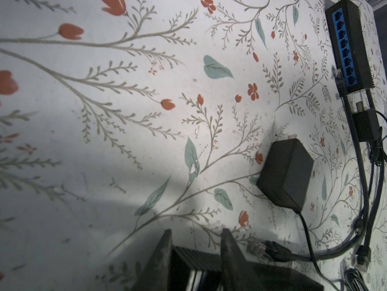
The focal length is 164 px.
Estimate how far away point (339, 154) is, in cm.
25.0
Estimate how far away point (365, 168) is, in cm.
30.3
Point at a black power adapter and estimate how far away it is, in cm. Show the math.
Pixel: (284, 173)
Opposite edges: (276, 205), (299, 140)
Size in pixels = sqrt((299 - 276)^2 + (205 - 140)^2) = 69 px
True size ≈ 6.0 cm
Distance from the camera = focal length * true size / size in pixels = 164 * 6.0 / 69 = 14.3 cm
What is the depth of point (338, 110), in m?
0.268
